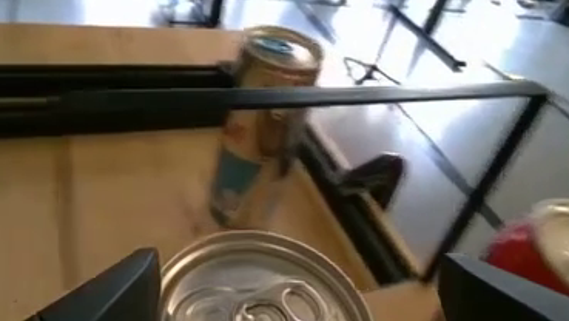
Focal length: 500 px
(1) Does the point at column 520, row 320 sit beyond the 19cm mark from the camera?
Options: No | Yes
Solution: No
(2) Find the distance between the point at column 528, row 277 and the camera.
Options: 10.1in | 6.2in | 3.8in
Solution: 6.2in
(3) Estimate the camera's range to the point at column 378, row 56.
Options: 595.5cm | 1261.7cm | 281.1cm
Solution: 281.1cm
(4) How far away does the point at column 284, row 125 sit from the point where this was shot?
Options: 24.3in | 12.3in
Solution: 12.3in
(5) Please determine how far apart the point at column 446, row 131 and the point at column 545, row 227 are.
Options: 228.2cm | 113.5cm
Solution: 228.2cm
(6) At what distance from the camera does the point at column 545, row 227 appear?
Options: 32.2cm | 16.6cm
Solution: 16.6cm
